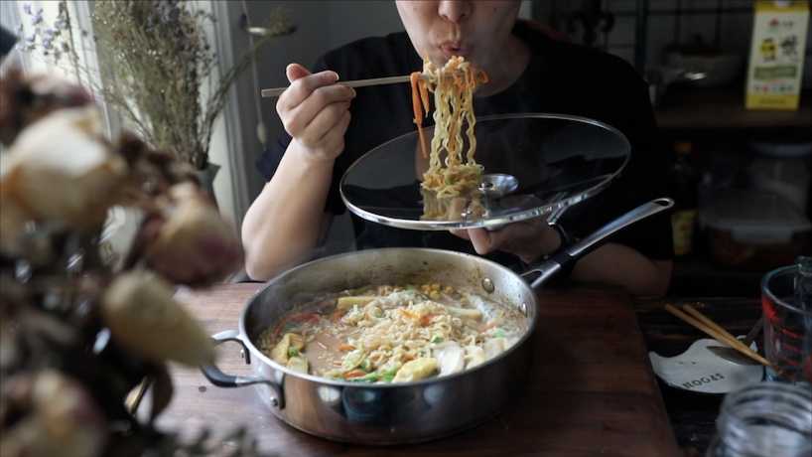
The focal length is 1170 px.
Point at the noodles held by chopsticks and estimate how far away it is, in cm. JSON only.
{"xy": [449, 124], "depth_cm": 138.4}
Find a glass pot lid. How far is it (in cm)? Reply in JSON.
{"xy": [507, 177], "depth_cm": 127.6}
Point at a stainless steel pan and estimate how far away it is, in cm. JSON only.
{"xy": [408, 397], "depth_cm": 101.5}
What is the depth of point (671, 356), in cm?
120.0
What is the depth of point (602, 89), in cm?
157.4
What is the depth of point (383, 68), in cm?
159.7
